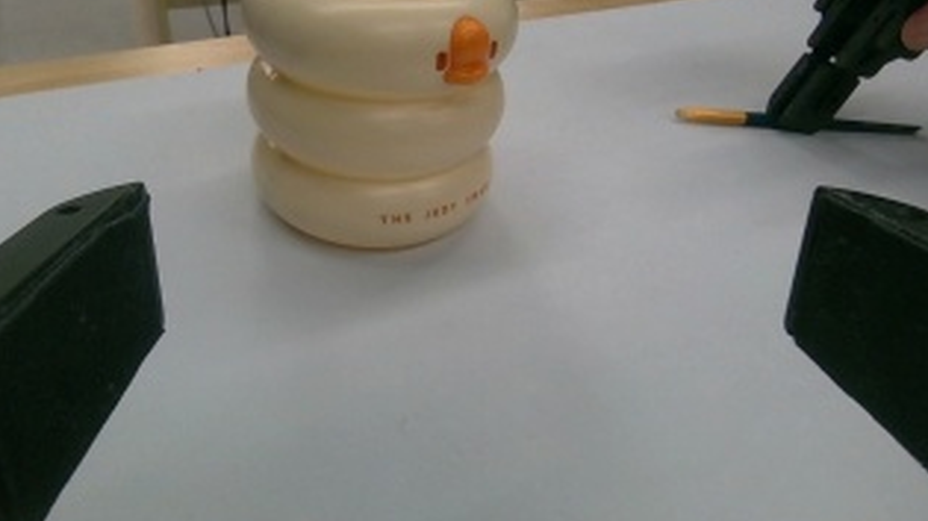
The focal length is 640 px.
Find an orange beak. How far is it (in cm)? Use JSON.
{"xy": [466, 48], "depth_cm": 20.8}
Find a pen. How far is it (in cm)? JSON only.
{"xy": [714, 113], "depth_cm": 37.5}
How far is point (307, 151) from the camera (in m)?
0.24
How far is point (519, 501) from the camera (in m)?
0.18
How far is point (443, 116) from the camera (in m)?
0.23
